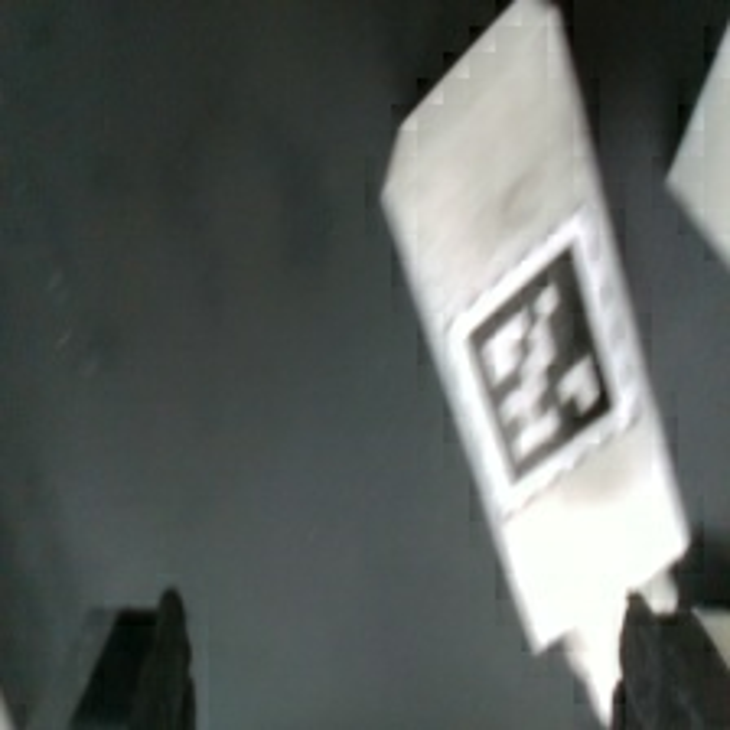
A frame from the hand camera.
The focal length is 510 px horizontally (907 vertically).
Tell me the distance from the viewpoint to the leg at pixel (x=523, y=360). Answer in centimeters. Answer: 8.9 centimeters.
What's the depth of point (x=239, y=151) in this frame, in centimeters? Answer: 12.2 centimeters.
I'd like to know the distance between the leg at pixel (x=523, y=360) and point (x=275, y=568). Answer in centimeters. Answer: 8.8 centimeters.
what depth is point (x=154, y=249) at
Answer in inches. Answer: 5.1 inches.
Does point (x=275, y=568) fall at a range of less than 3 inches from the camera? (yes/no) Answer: No.
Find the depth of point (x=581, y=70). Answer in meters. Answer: 0.108 meters.
